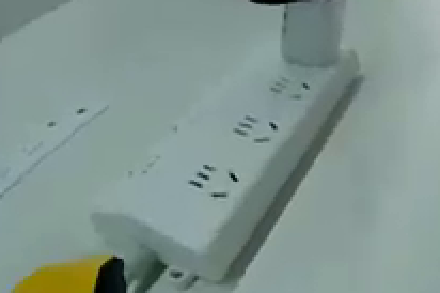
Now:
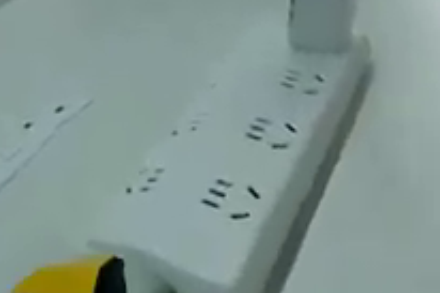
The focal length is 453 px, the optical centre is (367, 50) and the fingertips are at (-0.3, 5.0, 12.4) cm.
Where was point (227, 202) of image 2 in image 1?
[210, 183]
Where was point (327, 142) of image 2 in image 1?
[309, 140]
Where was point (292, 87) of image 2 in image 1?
[280, 92]
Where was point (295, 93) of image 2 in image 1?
[282, 97]
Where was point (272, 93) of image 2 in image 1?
[261, 97]
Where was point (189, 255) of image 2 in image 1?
[173, 226]
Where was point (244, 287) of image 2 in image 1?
[219, 254]
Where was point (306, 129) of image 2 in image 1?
[287, 127]
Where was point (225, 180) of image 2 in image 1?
[210, 166]
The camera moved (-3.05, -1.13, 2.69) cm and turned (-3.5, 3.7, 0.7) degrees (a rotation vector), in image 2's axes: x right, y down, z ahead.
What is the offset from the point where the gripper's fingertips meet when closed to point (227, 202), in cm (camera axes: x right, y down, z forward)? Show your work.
Same point in image 1: (210, 183)
Lens distortion: noticeable, but triangulation still works here
With the camera's turn undone = (210, 183) rotated by (3.5, -3.7, -0.7) degrees = (181, 158)
Parallax in x = 181 − 227 = -46 px
Pixels from centre = 181 − 367 = -186 px
Depth = (focal length × move right − pixels from centre × move ahead) ÷ parallax = (453 × (-3.05) − (-186) × 2.69) ÷ (-46) = (-1381.65 − (-500.34)) ÷ (-46) = -881.31 ÷ (-46) = 19.2 cm
Right of the camera ≈ -6.4 cm
Down from the camera ≈ 6.9 cm
Offset = (right, down, depth) − fingertips = (-6.4, 6.9, 19.2) − (-0.3, 5.0, 12.4) = (-6.1, 1.9, 6.8) cm
Between the fingers? no
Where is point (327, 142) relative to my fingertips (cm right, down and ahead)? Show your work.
Same point in image 1: (309, 140)
Lens distortion: small
With the camera's turn undone = (309, 140) rotated by (3.5, -3.7, -0.7) degrees = (281, 113)
Parallax in x = 281 − 327 = -46 px
Pixels from centre = 281 − 367 = -86 px
Depth = (focal length × move right − pixels from centre × move ahead) ÷ parallax = (453 × (-3.05) − (-86) × 2.69) ÷ (-46) = (-1381.65 − (-231.34)) ÷ (-46) = -1150.31 ÷ (-46) = 25.0 cm
Right of the camera = (x − centre x) × depth ÷ focal length = (327 − 367) × 25.0 ÷ 453 = -2.2 cm
Down from the camera = (y − centre y) × depth ÷ focal length = (142 − 50) × 25.0 ÷ 453 = 5.1 cm
Offset = (right, down, depth) − fingertips = (-2.2, 5.1, 25.0) − (-0.3, 5.0, 12.4) = (-1.9, 0.1, 12.6) cm
Between the fingers? no
